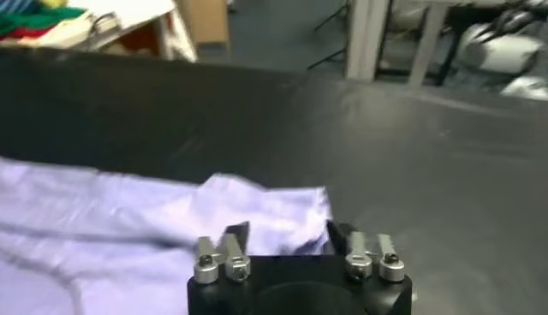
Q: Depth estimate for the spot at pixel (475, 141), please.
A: Somewhere near 16.2 inches.
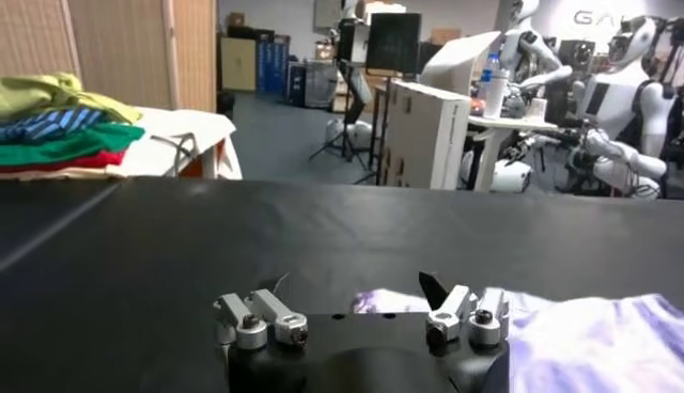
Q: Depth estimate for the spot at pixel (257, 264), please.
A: Somewhere near 14.8 inches.
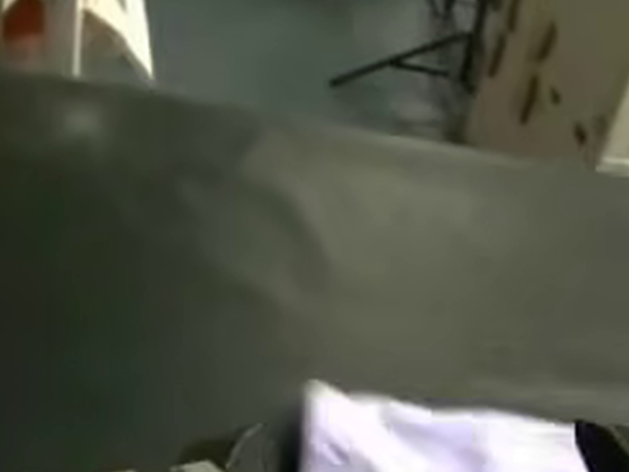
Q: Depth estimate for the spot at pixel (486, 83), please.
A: Somewhere near 75.8 inches.
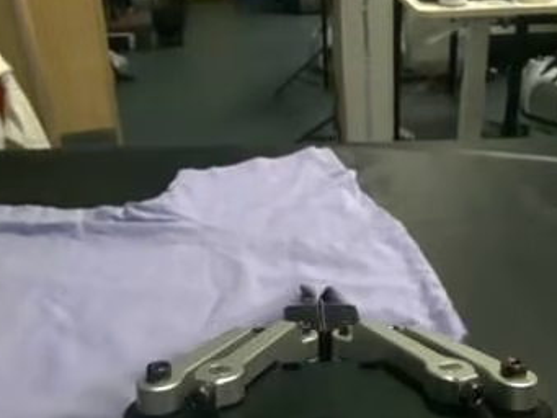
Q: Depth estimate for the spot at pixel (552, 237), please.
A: Somewhere near 14.8 inches.
